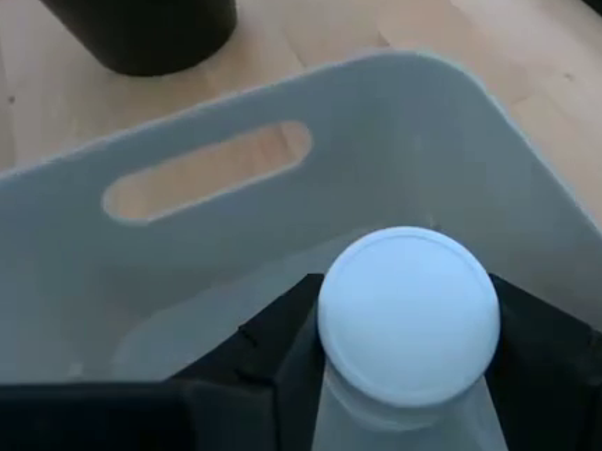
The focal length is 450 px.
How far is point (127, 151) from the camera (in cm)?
10.7
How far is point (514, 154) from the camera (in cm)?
10.0
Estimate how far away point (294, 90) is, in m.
0.114
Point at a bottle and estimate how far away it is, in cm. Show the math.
Pixel: (409, 312)
Endpoints: (323, 345), (496, 345)
Size in pixels = 496 - 323 = 173 px
Actual size ≈ 3.3 cm
Distance from the camera = focal length * actual size / size in pixels = 450 * 3.3 / 173 = 8.6 cm
